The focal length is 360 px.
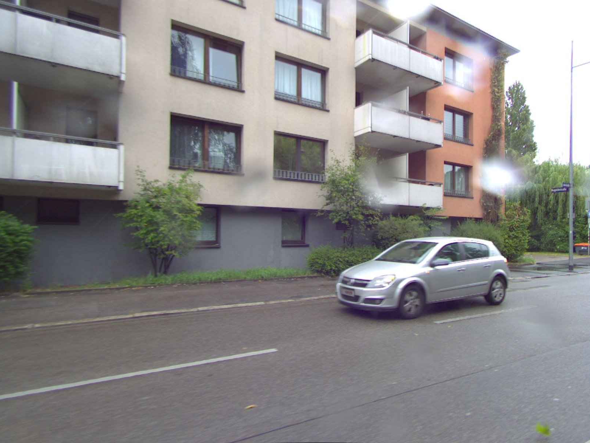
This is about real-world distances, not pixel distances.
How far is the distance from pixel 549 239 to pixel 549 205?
102 inches

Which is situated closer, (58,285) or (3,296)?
(3,296)

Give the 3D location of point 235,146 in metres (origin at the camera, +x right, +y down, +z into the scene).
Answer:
(-2.09, -2.53, 12.94)

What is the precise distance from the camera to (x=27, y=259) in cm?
887

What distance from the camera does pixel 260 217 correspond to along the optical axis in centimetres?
1325

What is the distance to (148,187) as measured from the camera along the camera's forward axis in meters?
10.3

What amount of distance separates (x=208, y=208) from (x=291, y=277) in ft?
12.3

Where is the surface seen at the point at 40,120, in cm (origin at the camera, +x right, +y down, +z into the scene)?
(-707, -270, 1065)

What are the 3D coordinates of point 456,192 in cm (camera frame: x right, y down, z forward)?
(852, -146, 1858)

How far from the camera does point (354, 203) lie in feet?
44.4

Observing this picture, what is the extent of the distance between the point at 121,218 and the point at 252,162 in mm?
4429

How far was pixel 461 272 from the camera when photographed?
7159 mm

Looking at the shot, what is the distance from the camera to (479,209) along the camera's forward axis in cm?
1923

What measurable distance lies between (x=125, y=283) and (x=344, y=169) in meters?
7.56

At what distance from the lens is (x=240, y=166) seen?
12493 mm

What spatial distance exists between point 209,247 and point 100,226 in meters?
3.20

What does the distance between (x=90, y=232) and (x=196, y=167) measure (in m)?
3.44

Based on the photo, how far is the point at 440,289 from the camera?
6.82m

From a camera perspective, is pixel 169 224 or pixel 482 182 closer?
pixel 169 224

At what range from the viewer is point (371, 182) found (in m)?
12.7

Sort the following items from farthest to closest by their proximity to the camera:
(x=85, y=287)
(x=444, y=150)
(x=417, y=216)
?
(x=444, y=150) → (x=417, y=216) → (x=85, y=287)

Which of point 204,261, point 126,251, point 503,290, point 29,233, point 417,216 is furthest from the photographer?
point 417,216

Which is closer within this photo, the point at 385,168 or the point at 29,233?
the point at 29,233
